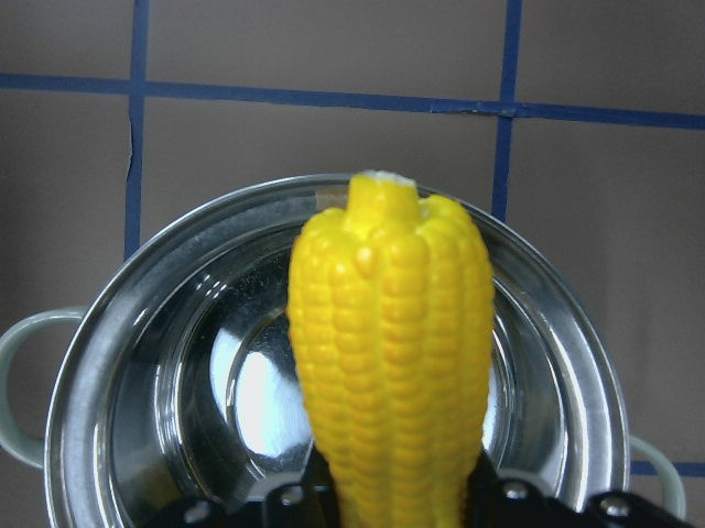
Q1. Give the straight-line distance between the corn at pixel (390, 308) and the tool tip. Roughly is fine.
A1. It's 7 cm.

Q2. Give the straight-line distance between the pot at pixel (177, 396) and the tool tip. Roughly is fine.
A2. It's 16 cm.

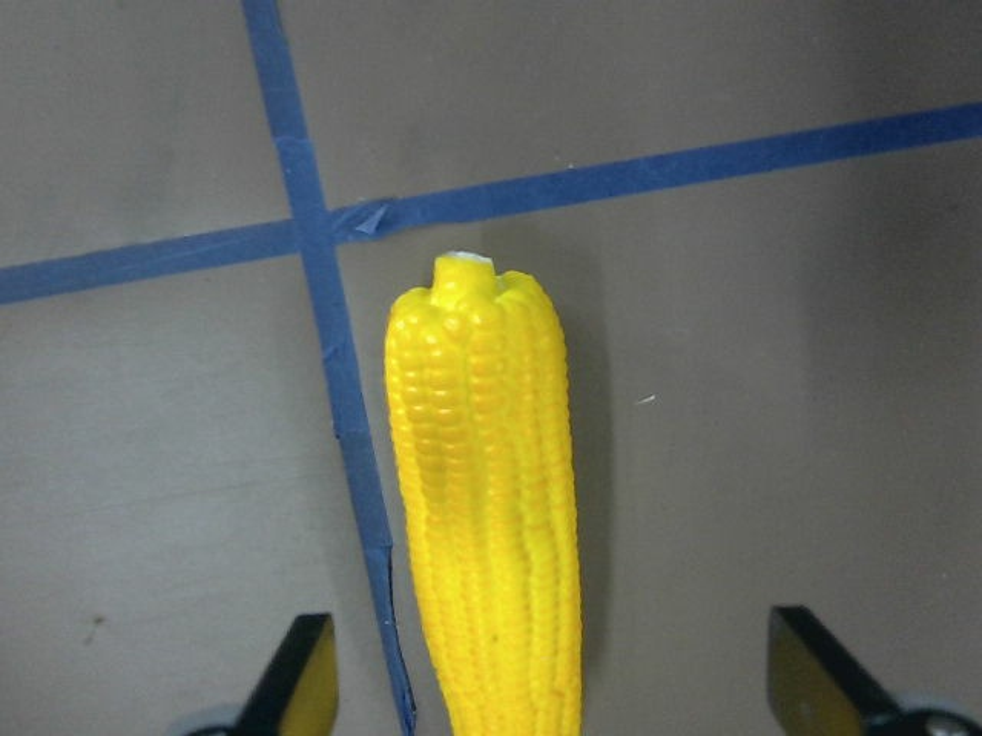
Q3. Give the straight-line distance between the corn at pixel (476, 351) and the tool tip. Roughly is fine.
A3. It's 7 cm.

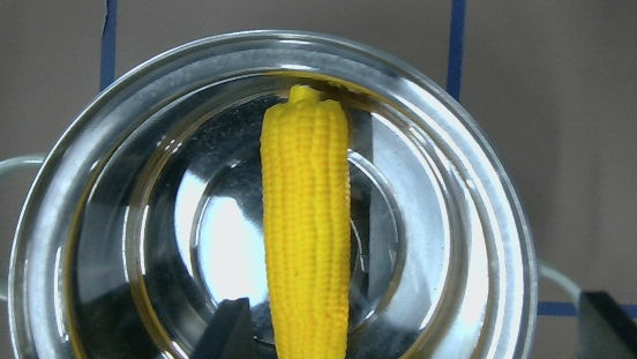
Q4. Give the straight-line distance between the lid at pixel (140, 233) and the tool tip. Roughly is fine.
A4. It's 21 cm.

